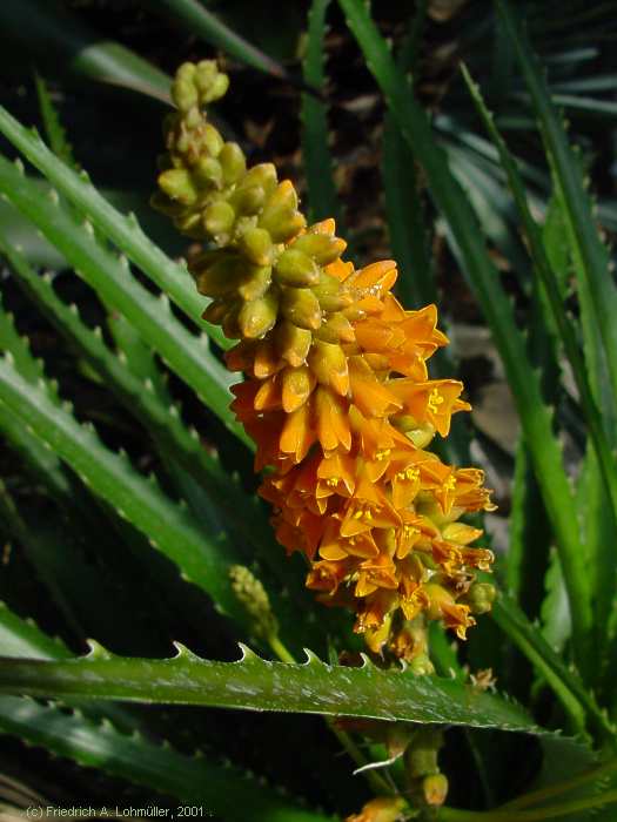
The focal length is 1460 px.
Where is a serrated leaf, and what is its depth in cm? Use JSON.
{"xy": [527, 536], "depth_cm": 42.3}
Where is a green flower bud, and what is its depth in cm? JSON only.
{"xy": [254, 600], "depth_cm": 33.7}
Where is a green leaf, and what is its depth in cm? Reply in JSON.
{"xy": [407, 220], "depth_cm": 43.6}
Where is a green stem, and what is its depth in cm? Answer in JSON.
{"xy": [339, 732], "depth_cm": 32.7}
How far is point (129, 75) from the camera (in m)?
0.486
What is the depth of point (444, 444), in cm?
41.9
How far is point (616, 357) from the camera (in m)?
0.387
